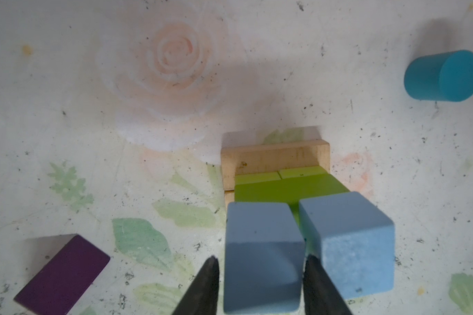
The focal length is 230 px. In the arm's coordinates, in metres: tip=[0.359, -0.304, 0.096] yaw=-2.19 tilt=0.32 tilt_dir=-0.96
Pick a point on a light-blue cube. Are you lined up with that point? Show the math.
Light-blue cube: pixel (347, 229)
Where the gripper would land: (260, 274)
Offset right in the picture ≈ 0.033 m
Offset up in the picture ≈ 0.020 m
Picture right, in the arm's axes = (cos(yaw), sin(yaw)) = (cos(-2.19), sin(-2.19)) = (-0.580, -0.814)
Picture up, in the arm's axes = (-sin(yaw), cos(yaw)) = (0.814, -0.580)
Move = offset right × picture right + offset up × picture up = 0.033 × (-0.580, -0.814) + 0.020 × (0.814, -0.580) = (-0.003, -0.038) m
Target = tip + move = (0.359, -0.304) + (-0.003, -0.038) = (0.356, -0.342) m
Distance to move = √((-0.003)² + (-0.038)²) = 0.038 m
Lined up (within 0.02 m)? 0.038 ≥ 0.02, so no
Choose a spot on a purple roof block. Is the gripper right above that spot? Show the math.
Purple roof block: pixel (55, 288)
Where the gripper would land: (260, 274)
Offset right in the picture ≈ -0.124 m
Offset up in the picture ≈ -0.047 m
Picture right, in the arm's axes = (cos(yaw), sin(yaw)) = (cos(-2.19), sin(-2.19)) = (-0.580, -0.814)
Picture up, in the arm's axes = (-sin(yaw), cos(yaw)) = (0.814, -0.580)
Move = offset right × picture right + offset up × picture up = -0.124 × (-0.580, -0.814) + (-0.047) × (0.814, -0.580) = (0.034, 0.128) m
Target = tip + move = (0.359, -0.304) + (0.034, 0.128) = (0.393, -0.176) m
Distance to move = √(0.034² + 0.128²) = 0.132 m
Lined up (within 0.02 m)? 0.132 ≥ 0.02, so no
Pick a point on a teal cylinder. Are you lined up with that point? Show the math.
Teal cylinder: pixel (441, 77)
Where the gripper would land: (260, 274)
Offset right in the picture ≈ 0.119 m
Offset up in the picture ≈ 0.078 m
Picture right, in the arm's axes = (cos(yaw), sin(yaw)) = (cos(-2.19), sin(-2.19)) = (-0.580, -0.814)
Picture up, in the arm's axes = (-sin(yaw), cos(yaw)) = (0.814, -0.580)
Move = offset right × picture right + offset up × picture up = 0.119 × (-0.580, -0.814) + 0.078 × (0.814, -0.580) = (-0.006, -0.142) m
Target = tip + move = (0.359, -0.304) + (-0.006, -0.142) = (0.353, -0.446) m
Distance to move = √((-0.006)² + (-0.142)²) = 0.142 m
Lined up (within 0.02 m)? 0.142 ≥ 0.02, so no
